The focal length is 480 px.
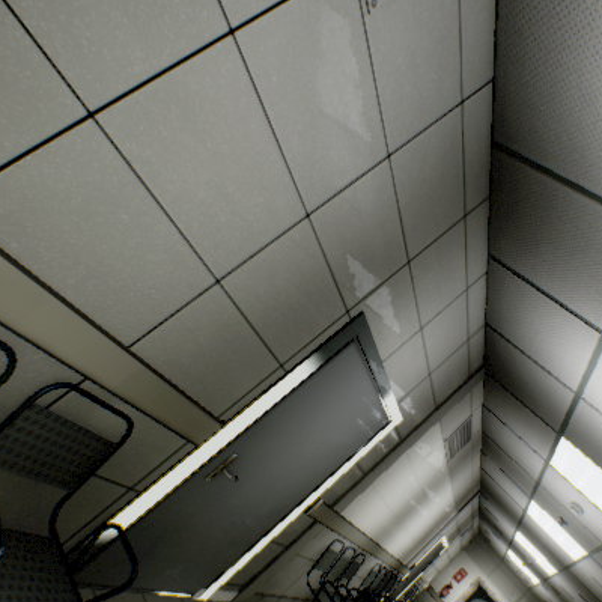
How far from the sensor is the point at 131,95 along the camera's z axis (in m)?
1.51

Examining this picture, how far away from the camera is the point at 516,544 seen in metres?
10.0

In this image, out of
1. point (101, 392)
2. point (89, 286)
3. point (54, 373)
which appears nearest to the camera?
point (89, 286)

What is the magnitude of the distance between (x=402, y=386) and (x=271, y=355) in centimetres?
169

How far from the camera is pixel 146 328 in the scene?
80.9 inches

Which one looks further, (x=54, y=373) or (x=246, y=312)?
(x=246, y=312)

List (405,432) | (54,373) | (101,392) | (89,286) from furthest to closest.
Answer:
1. (405,432)
2. (101,392)
3. (54,373)
4. (89,286)

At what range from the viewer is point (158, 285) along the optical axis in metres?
1.96

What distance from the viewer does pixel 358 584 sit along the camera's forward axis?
7.63m

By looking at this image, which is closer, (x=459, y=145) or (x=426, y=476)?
(x=459, y=145)

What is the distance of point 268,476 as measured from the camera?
3430 millimetres

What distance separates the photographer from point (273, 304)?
2.40m

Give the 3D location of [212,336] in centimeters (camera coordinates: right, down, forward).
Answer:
(-39, 17, 230)

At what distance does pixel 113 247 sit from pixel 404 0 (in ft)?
4.58

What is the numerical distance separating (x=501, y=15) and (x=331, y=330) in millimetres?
1781

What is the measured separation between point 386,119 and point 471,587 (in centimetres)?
1561

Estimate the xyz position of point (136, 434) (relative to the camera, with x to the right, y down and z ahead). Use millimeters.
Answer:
(-753, 630, 2398)

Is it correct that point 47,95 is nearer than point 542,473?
Yes

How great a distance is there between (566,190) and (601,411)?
2.04 meters

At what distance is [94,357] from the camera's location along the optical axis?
193 cm

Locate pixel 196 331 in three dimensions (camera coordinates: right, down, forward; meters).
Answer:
(-0.44, 0.14, 2.22)

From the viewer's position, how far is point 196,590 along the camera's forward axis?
3852mm

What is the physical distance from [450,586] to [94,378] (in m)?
15.3
